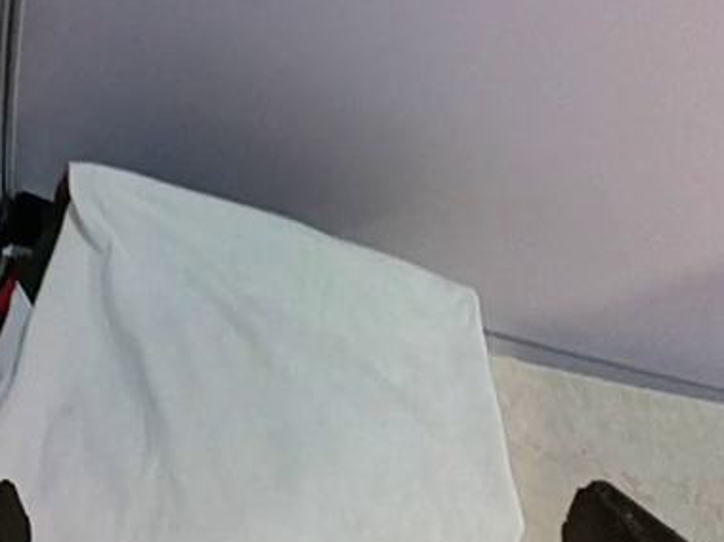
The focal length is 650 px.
the white T-shirt at pixel (260, 413) range from camera - 0.28 meters
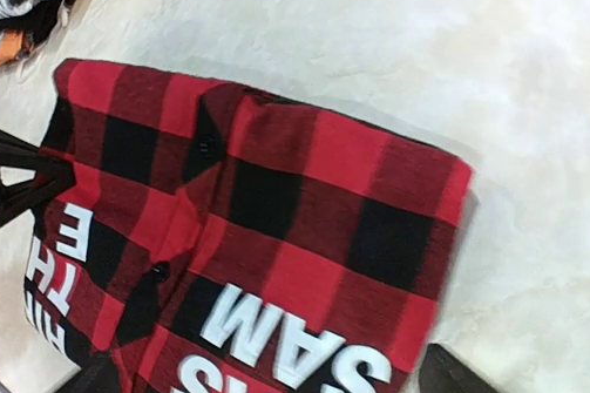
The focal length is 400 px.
the shirt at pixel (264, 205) range from camera - 0.22 meters
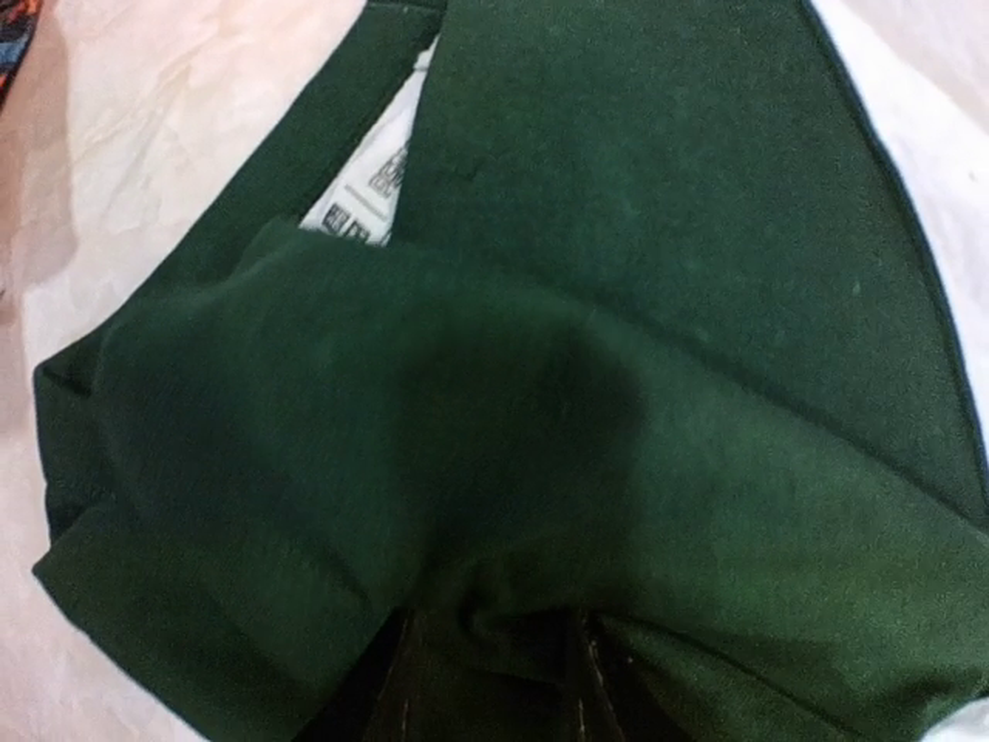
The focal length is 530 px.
the white label at pixel (371, 194) range from camera - 0.11 meters
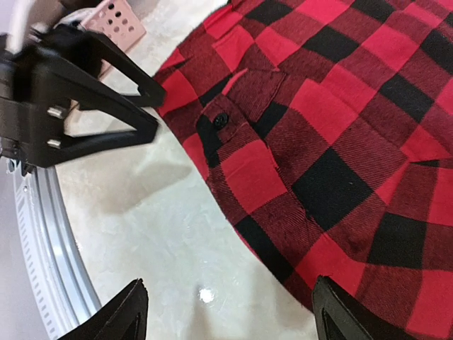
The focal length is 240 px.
the hem at pixel (237, 202) range from camera - 0.14 meters
